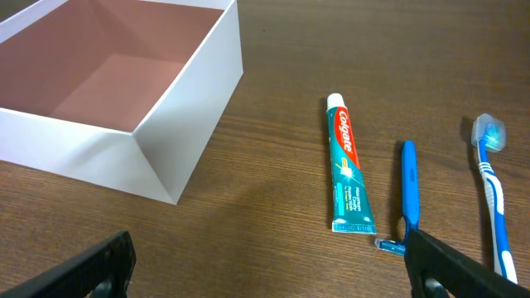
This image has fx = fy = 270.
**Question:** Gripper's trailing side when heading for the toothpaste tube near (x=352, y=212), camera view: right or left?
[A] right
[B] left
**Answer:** B

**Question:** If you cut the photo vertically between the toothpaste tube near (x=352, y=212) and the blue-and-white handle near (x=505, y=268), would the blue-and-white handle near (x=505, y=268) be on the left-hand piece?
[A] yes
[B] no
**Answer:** B

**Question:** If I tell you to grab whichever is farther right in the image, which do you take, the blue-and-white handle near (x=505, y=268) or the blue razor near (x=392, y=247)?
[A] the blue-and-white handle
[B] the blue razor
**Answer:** A

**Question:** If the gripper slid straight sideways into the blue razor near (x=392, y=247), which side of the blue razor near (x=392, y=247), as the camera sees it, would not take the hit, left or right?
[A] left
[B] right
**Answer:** B

